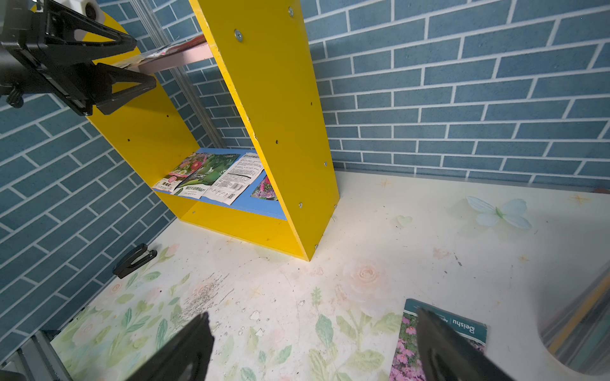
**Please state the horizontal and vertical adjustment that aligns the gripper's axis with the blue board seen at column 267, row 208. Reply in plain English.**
Aligning the claw with the blue board seen at column 267, row 208 in the gripper frame takes 8.4 cm to the left and 12.4 cm down.

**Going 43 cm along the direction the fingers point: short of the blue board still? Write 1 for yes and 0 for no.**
0

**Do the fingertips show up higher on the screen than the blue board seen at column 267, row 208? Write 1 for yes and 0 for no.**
0.

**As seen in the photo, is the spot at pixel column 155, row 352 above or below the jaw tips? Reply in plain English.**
The spot at pixel column 155, row 352 appears below the jaw tips in the photo.

